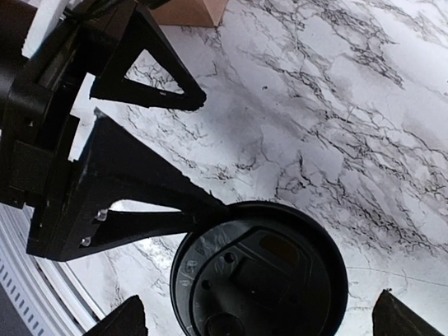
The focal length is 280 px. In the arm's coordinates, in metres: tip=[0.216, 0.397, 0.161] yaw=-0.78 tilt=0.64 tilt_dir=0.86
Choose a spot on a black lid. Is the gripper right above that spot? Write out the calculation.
Black lid: at (259, 281)
Where the gripper would land: (262, 300)
Error right in the image: about -0.001 m
Error up in the image: about 0.008 m
Image right, in the arm's axes = (cos(yaw), sin(yaw)) = (cos(-0.78), sin(-0.78)) = (0.711, -0.703)
Image up, in the arm's axes = (-sin(yaw), cos(yaw)) = (0.703, 0.711)
Move = error right * image right + error up * image up = -0.001 * (0.711, -0.703) + 0.008 * (0.703, 0.711) = (0.005, 0.006) m
New position = tip + move = (0.216, 0.397) + (0.005, 0.006) = (0.221, 0.403) m
Distance to move = sqrt(0.005^2 + 0.006^2) = 0.008 m
Lined up (within 0.02 m)? 0.008 < 0.02, so yes
